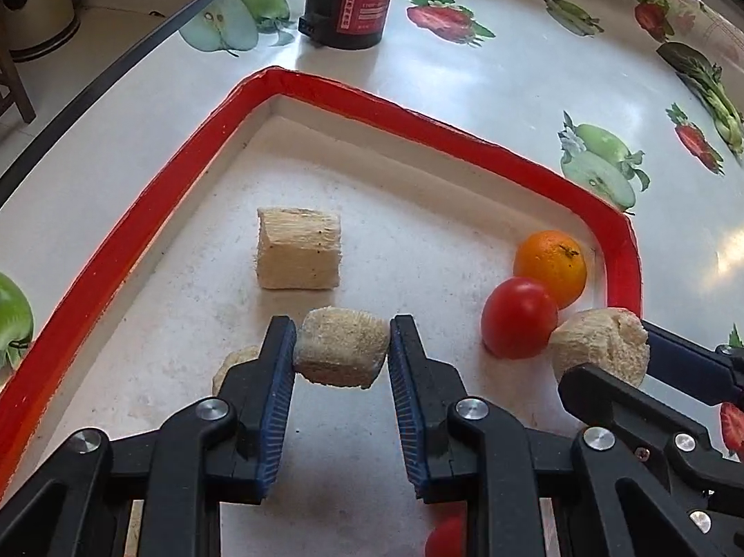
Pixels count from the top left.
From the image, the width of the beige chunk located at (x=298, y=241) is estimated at 1.2 inches.
